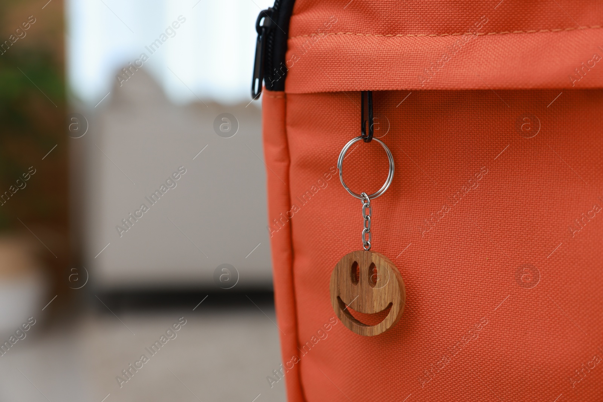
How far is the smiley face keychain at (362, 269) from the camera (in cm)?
61.1
